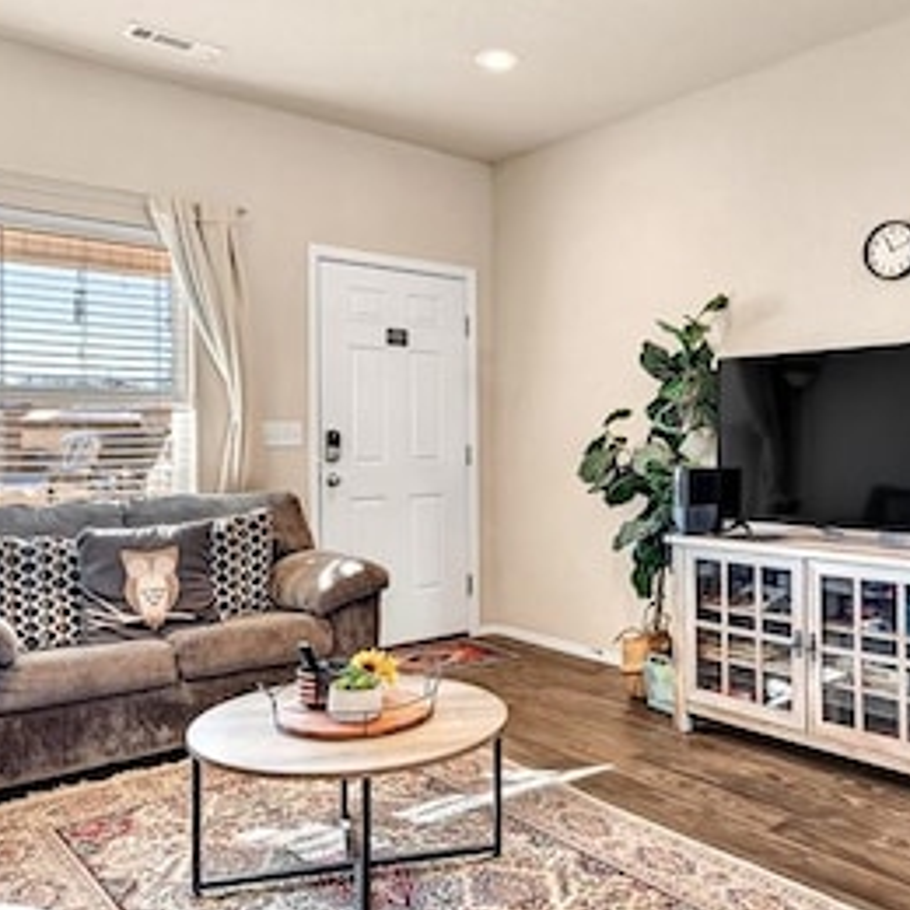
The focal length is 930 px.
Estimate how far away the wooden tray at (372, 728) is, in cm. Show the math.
Endpoints: (274, 718), (433, 714)
Actual span ≈ 39.2 cm
Apparent span = √((433 − 274)² + (718 − 714)²) = 159 px
Distance = focal length × actual span / apparent span = 930 × 39.2 / 159 = 229.3 cm
